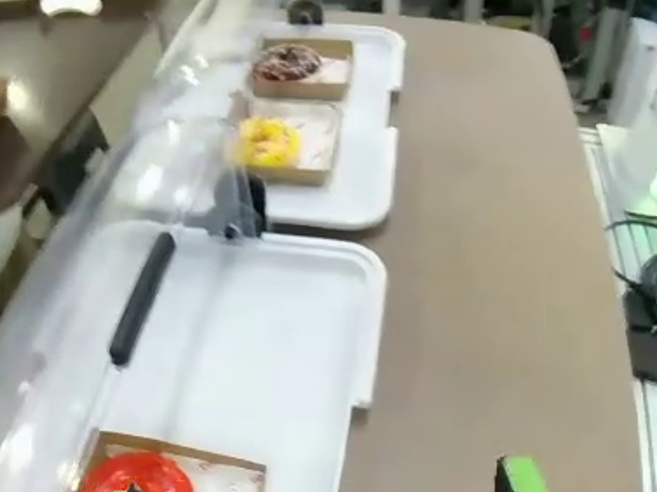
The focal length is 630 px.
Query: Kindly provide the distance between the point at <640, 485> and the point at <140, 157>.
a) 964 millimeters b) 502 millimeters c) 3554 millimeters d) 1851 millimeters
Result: b
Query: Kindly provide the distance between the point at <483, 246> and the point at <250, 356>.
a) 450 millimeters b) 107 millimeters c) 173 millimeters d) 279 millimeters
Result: d
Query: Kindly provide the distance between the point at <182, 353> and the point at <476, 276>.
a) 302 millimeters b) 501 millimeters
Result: a
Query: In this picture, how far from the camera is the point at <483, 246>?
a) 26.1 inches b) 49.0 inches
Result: a
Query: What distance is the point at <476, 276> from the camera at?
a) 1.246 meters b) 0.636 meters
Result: b
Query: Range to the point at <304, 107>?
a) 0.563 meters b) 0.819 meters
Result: b
